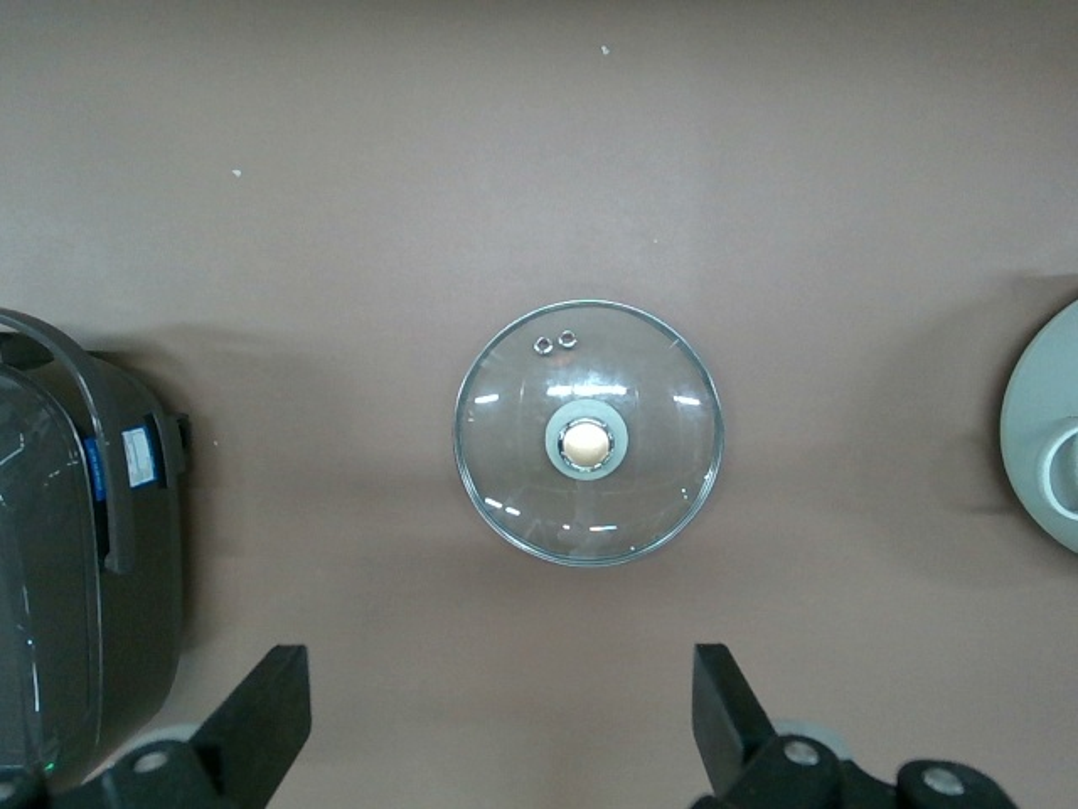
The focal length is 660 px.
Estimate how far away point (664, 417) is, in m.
0.582
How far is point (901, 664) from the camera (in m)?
0.595
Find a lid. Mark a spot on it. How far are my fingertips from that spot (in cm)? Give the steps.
Where the fingertips would meet: pixel (503, 658), depth ≈ 16.4 cm
Lid: pixel (590, 442), depth ≈ 55.9 cm
Forward = object depth - fingertip depth = 55.9 - 16.4 = 39.5 cm
Right of the fingertips ≈ 5.0 cm
Down from the fingertips ≈ -3.6 cm
Distance = sqrt(forward^2 + right^2 + down^2) = sqrt(39.5^2 + 5.0^2 + (-3.6)^2) = 40.0 cm
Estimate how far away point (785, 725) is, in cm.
59.8
